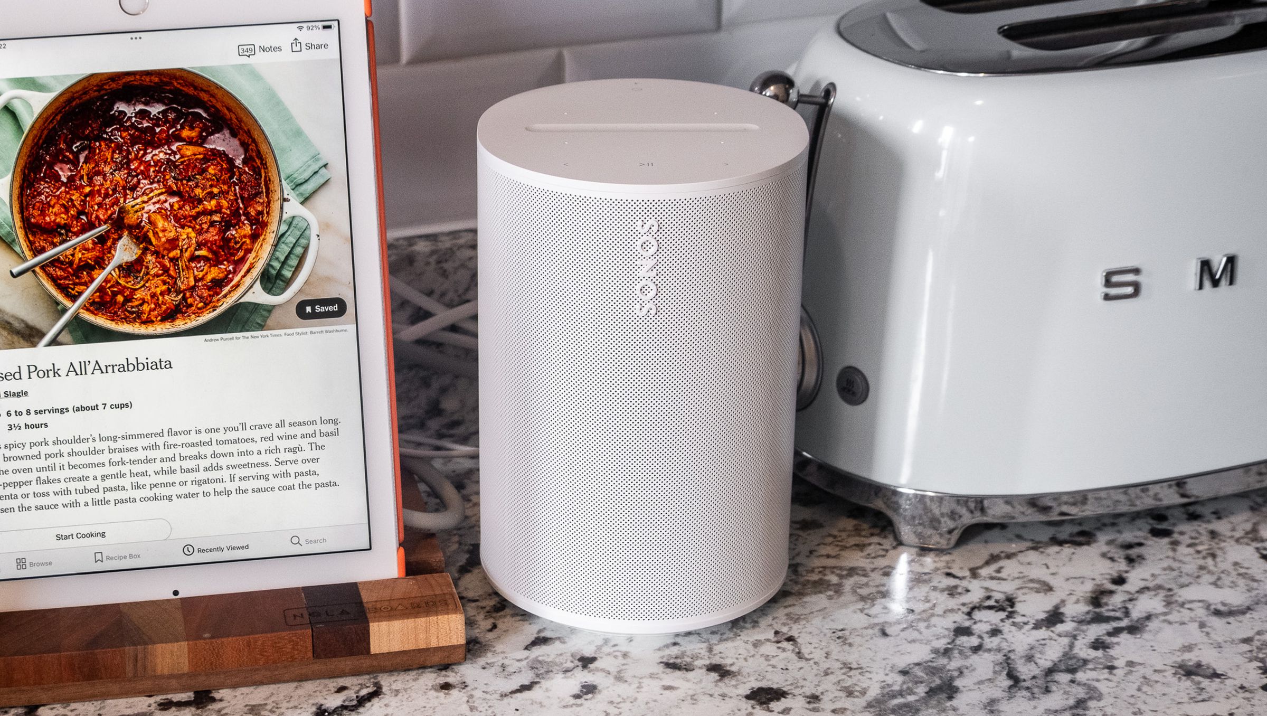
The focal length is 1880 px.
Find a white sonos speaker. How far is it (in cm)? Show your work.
Location: (637, 350)
Opposite edges: (634, 631), (645, 80)
Apparent size = sqrt((645 - 634)^2 + (631 - 80)^2) = 551 px
Real size ≈ 19.3 cm
Distance from the camera = focal length * real size / apparent size = 1880 * 19.3 / 551 = 65.9 cm
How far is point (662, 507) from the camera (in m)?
0.67
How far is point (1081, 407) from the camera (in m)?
0.71
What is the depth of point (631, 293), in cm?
63.6
